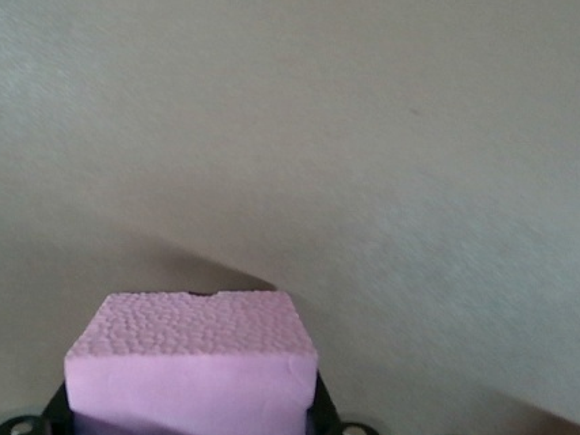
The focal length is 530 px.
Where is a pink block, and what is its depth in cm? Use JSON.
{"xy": [192, 388], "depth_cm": 12.5}
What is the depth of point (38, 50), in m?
0.172
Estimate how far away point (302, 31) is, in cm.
17.7
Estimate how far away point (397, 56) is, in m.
0.180
